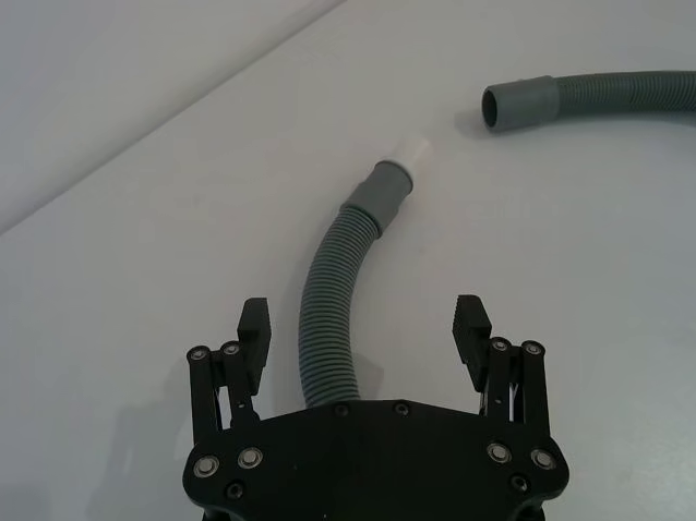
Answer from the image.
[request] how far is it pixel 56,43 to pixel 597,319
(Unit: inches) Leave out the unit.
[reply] 12.4
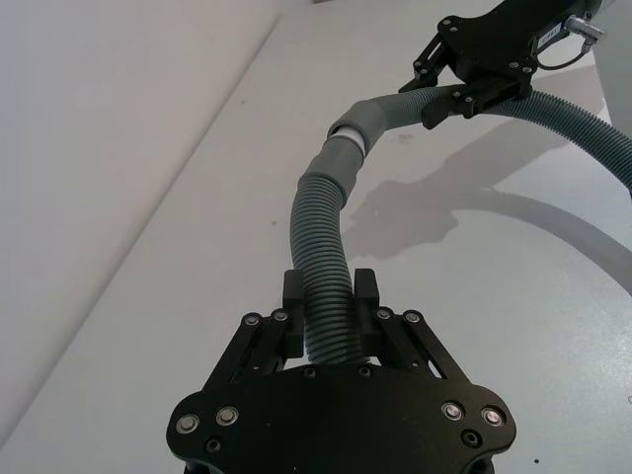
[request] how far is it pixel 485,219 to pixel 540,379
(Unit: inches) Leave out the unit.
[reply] 5.9
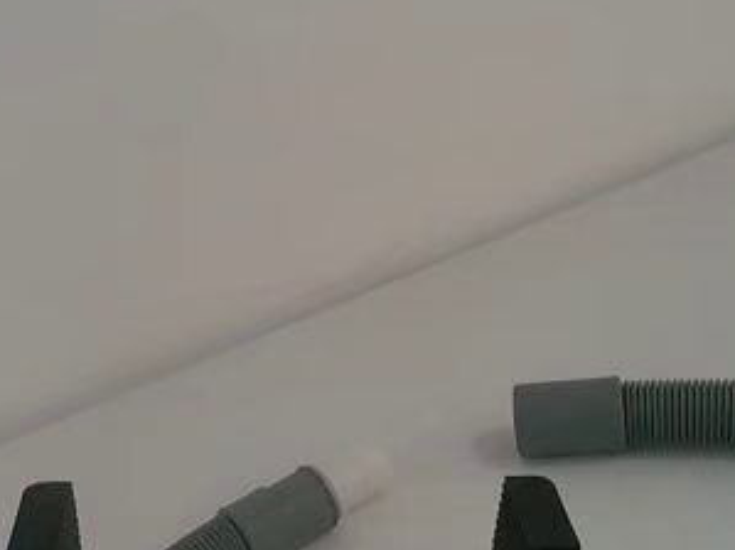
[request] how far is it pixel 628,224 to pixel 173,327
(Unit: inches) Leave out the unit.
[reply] 9.7
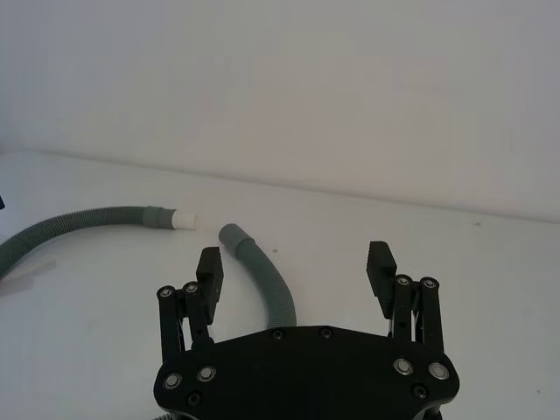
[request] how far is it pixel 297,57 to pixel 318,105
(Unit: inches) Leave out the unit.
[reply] 2.5
